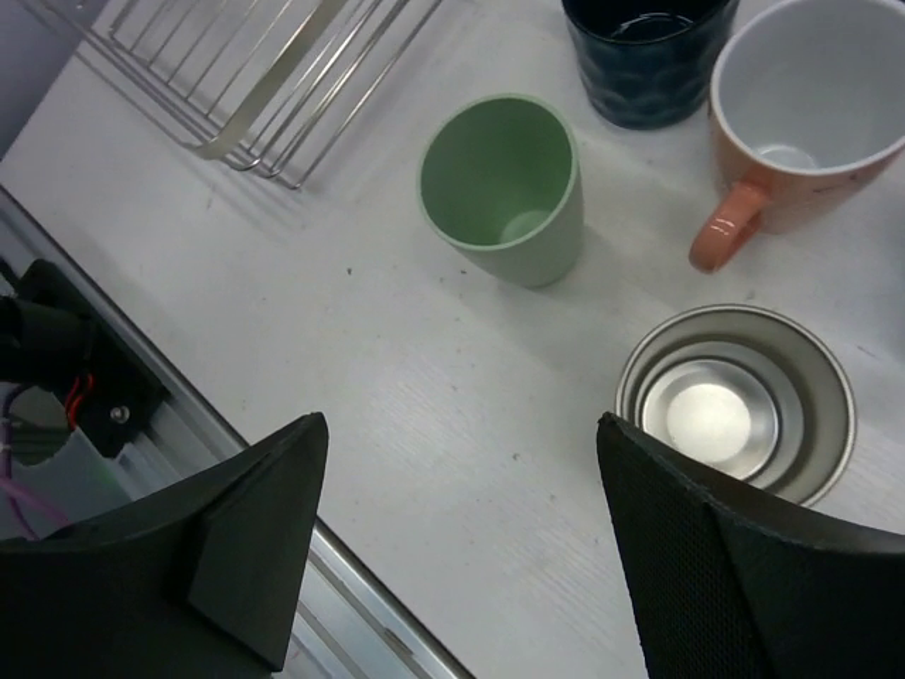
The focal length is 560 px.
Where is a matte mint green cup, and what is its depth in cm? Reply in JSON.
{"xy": [498, 177], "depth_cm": 31.8}
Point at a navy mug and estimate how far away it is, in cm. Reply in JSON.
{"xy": [648, 53], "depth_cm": 27.3}
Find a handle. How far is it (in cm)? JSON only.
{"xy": [730, 227], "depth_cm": 24.1}
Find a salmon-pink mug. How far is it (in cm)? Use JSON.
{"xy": [809, 78], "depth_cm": 25.6}
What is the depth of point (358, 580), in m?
0.347
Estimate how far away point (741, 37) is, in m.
0.234
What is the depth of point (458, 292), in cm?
36.5
